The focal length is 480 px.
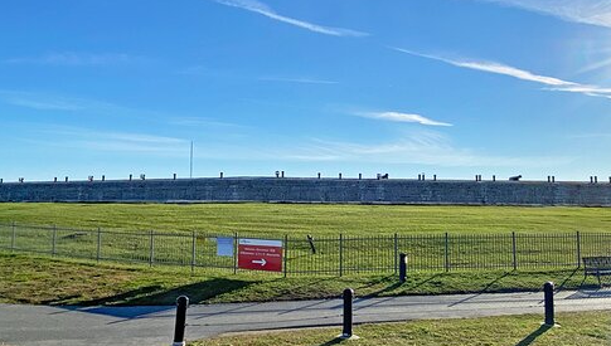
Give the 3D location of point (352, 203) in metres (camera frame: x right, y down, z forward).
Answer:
(5.86, 3.86, 59.81)

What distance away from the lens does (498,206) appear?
54466mm

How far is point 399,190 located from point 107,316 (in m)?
54.6

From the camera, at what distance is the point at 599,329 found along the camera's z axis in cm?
948

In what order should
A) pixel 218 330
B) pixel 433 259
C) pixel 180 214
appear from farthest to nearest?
pixel 180 214
pixel 433 259
pixel 218 330

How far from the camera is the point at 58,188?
69892 millimetres

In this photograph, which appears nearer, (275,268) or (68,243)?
(275,268)

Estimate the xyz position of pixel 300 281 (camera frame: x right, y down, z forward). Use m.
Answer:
(-0.16, 3.55, 15.53)

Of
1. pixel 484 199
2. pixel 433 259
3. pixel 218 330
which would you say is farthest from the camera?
pixel 484 199

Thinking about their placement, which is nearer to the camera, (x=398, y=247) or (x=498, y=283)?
(x=498, y=283)

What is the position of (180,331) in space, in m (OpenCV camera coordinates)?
(-2.26, 2.89, 8.64)

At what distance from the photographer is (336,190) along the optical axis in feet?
206

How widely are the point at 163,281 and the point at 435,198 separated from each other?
52.8 metres

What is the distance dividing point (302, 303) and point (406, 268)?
5630 millimetres

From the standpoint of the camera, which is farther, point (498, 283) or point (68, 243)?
point (68, 243)

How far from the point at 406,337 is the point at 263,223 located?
23839 millimetres

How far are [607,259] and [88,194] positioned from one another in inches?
2597

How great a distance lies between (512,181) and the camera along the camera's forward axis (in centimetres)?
6688

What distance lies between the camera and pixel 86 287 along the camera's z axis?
47.3ft

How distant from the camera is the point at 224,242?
54.7ft

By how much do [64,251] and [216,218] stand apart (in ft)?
48.9

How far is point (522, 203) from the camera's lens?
64.4 meters

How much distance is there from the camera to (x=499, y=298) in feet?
44.8
